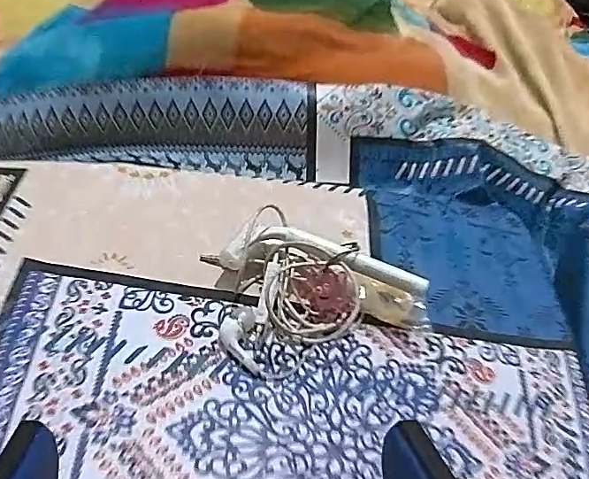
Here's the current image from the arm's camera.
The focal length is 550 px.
Work out which of the point at (393, 235) and the patterned bedspread at (291, 454) is closer to the camera. I'd say the patterned bedspread at (291, 454).
how about the point at (8, 54), is it farther than 0.7 m from the camera
Return a boolean. false
what depth is the point at (73, 257) at
I need it in meters. A rough figure will do. It's 0.27 m away.
Estimate depth: the point at (233, 303). I need it in meters. A rough figure will do. Roughly 0.27 m.
The point at (443, 135) vs the point at (534, 415), which is nearer the lens? It looks like the point at (534, 415) is nearer.
Give me the range from the camera to the point at (349, 41). I need it in meters. A rough figure will do. The depth is 0.45 m.
Length of the straight line joining the point at (393, 235) and the patterned bedspread at (291, 454), in meters? A rough figure will do. I get 0.16 m.
